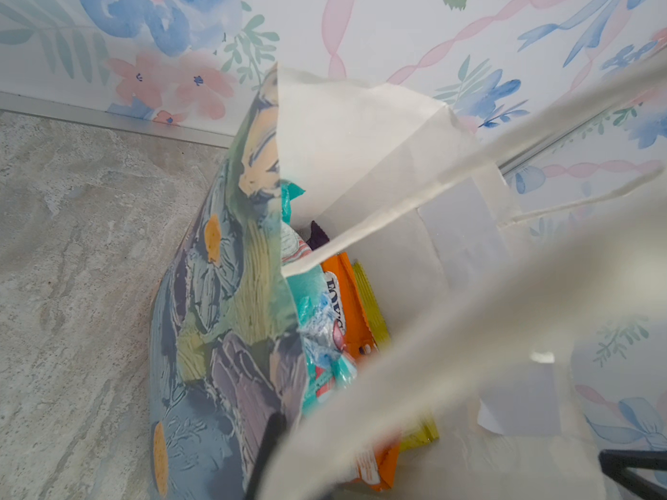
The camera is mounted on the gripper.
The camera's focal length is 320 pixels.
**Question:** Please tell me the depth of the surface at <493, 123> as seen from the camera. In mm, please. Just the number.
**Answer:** 701

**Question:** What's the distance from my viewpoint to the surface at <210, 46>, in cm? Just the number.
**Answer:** 35.0

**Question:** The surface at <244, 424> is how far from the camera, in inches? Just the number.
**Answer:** 4.3

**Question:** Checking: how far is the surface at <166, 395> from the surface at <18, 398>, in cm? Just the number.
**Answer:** 14.8

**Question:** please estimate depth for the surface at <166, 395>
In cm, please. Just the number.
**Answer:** 18.2

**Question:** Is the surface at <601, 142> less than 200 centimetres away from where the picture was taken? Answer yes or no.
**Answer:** Yes.

